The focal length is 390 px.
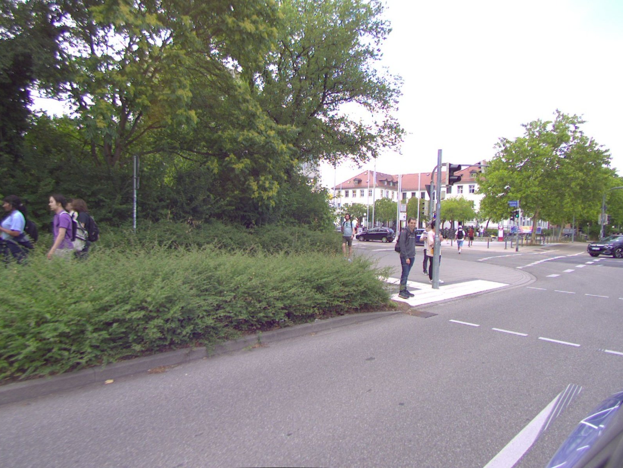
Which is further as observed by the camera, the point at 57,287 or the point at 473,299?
the point at 473,299

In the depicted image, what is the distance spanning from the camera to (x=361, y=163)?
1137 inches

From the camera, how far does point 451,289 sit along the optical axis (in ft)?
32.9

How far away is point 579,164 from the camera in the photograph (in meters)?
35.1

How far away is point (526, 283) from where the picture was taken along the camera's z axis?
1177 centimetres

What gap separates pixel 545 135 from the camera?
4119 cm

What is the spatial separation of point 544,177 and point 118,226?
3735 cm

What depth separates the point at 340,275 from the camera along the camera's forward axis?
658 centimetres

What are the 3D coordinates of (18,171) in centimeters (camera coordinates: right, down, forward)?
(-787, -161, 979)

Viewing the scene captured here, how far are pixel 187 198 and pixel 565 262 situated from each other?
711 inches

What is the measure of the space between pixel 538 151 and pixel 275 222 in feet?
104

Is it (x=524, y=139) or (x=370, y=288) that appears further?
(x=524, y=139)

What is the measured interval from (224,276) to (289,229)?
9.55 meters

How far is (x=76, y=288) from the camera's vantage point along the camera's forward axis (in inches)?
158

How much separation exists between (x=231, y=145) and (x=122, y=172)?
3881 millimetres

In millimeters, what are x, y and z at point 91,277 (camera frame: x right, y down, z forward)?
(-2428, 462, 4093)

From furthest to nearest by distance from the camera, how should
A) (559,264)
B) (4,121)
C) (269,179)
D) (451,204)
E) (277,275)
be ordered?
(451,204), (559,264), (269,179), (4,121), (277,275)

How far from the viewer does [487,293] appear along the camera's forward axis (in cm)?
963

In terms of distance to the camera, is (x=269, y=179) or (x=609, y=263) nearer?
(x=269, y=179)

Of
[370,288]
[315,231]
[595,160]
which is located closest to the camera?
[370,288]

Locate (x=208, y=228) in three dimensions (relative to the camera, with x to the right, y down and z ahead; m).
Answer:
(-3.40, -0.18, 12.47)

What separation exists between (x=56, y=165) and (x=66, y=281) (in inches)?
400

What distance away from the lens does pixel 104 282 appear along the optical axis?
3850 mm
